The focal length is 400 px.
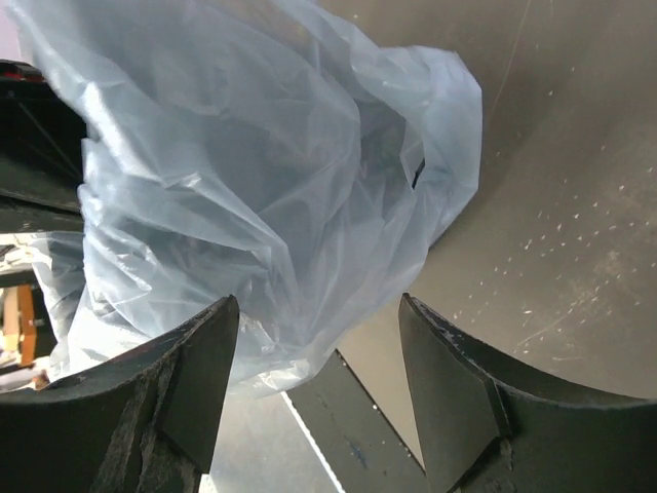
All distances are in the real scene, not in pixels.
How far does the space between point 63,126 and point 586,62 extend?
0.28m

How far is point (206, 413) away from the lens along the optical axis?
10.8cm

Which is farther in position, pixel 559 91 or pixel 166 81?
pixel 559 91

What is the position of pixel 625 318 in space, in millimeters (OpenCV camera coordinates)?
(170, 39, 227)

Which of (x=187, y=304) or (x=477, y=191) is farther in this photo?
(x=477, y=191)

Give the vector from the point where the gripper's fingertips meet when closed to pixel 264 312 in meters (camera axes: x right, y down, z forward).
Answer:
(-0.022, 0.005, 0.014)

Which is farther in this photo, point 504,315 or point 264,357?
point 504,315

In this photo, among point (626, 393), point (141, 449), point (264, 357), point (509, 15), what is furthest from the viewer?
point (509, 15)

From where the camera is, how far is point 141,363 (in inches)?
3.34

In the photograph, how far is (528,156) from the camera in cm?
26.1

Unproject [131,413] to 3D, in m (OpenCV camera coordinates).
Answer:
(-0.033, 0.027, 0.066)

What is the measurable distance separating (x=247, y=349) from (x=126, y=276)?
0.05 meters

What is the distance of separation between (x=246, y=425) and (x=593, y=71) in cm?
58.4

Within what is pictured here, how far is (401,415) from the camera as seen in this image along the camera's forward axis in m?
0.36

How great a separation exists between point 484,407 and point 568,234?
21.5cm

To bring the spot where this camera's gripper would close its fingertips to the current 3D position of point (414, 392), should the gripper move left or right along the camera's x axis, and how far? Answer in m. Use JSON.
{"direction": "right", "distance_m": 0.030}

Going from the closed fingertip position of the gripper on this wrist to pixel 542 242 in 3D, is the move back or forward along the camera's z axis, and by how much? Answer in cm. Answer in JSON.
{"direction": "forward", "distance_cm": 11.0}

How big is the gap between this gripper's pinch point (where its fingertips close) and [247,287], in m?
0.03

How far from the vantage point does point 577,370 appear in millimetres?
248

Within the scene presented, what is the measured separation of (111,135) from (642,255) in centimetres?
26.2

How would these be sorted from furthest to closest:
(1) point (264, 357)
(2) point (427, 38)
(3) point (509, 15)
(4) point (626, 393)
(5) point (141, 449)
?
1. (2) point (427, 38)
2. (3) point (509, 15)
3. (4) point (626, 393)
4. (1) point (264, 357)
5. (5) point (141, 449)

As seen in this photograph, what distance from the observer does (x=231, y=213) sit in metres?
0.15

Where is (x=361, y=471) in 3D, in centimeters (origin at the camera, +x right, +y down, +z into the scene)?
(3.4, 22.6, 40.7)

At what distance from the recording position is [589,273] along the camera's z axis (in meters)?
0.24

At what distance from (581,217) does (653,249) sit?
0.04 meters

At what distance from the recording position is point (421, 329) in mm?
117

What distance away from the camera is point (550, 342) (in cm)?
25.9
